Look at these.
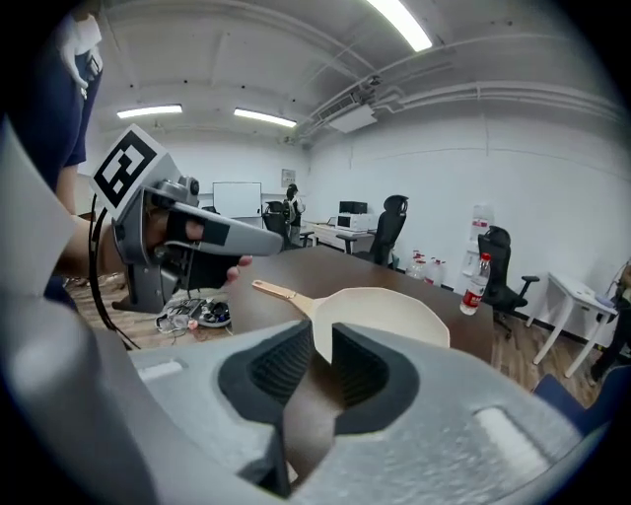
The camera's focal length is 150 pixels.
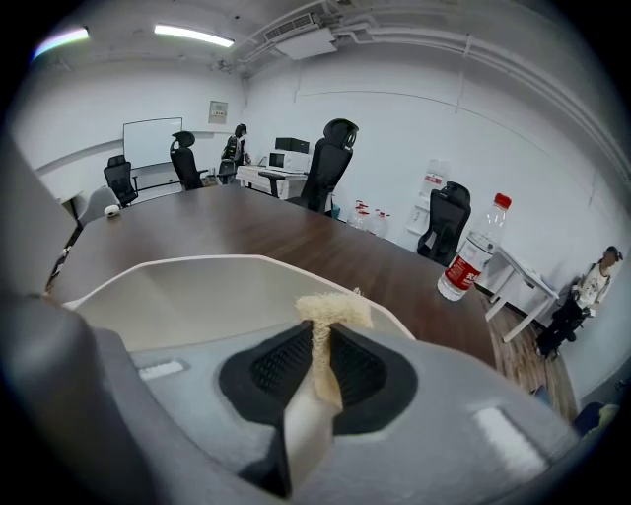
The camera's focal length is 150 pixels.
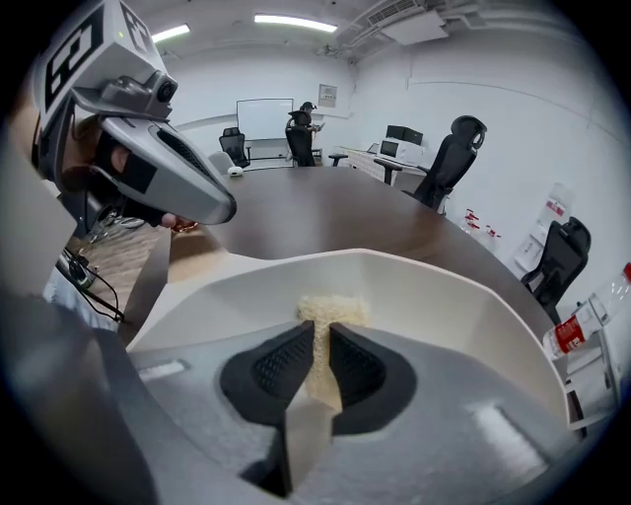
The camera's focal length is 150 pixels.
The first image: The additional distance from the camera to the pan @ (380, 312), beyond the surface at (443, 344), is 19cm.
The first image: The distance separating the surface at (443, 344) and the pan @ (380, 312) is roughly 20cm.
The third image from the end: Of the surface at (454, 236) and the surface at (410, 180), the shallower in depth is the surface at (454, 236).
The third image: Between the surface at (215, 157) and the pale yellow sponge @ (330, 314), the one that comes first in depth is the pale yellow sponge @ (330, 314).
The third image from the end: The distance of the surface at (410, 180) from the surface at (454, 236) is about 118cm.
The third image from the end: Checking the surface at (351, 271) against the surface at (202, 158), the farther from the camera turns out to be the surface at (202, 158).
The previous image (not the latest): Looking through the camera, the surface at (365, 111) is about 172cm away.
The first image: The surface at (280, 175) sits 406cm from the camera.
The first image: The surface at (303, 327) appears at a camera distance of 9cm.
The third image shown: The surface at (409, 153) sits 135cm from the camera.
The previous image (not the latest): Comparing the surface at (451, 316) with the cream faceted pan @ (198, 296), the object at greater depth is the surface at (451, 316).
